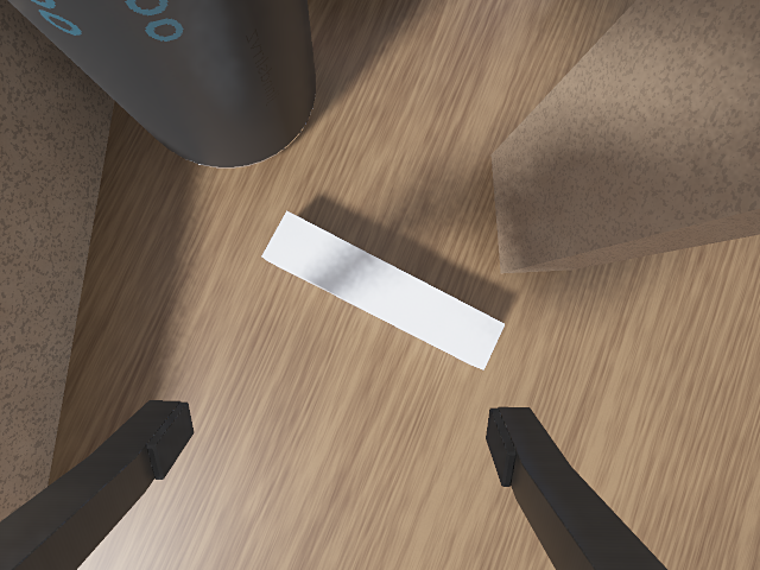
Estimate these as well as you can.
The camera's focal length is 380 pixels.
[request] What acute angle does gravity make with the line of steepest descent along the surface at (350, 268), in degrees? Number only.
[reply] 90
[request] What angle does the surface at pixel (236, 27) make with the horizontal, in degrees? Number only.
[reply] 90
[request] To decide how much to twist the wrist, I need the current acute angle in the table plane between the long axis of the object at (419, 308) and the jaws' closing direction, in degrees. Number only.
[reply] 26
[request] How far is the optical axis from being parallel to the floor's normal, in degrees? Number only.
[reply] 7
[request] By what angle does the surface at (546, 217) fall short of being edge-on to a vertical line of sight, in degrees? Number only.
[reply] 0
